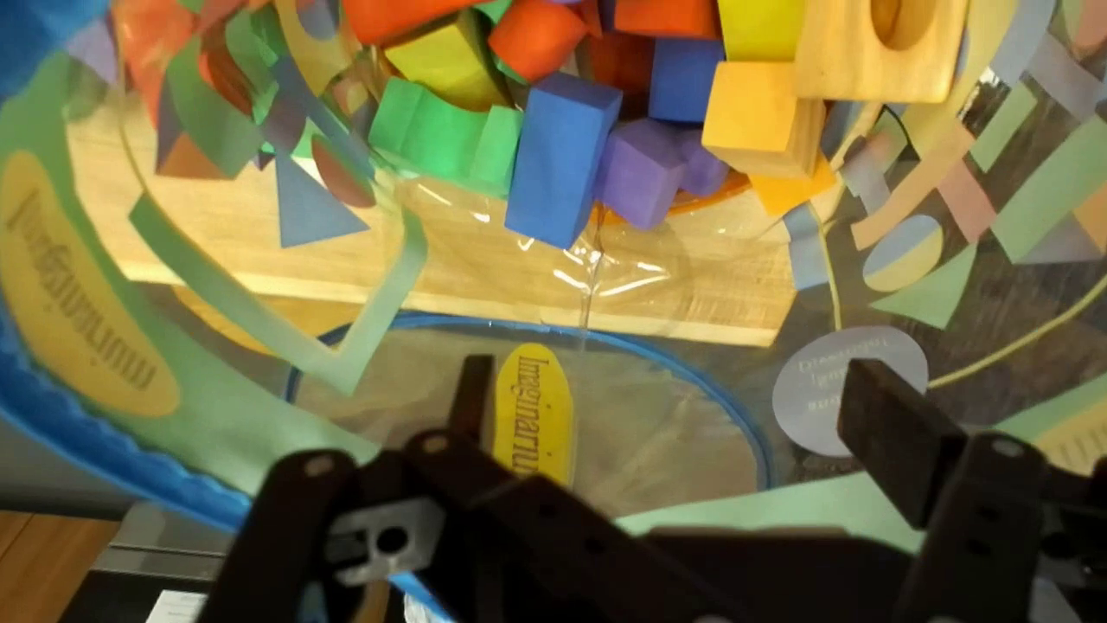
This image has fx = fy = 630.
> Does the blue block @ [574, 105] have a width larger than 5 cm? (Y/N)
N
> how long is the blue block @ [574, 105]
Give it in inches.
around 3.2 in
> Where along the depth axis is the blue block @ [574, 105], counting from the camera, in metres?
around 0.289 m
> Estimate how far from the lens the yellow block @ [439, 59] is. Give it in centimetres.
around 30.3 cm
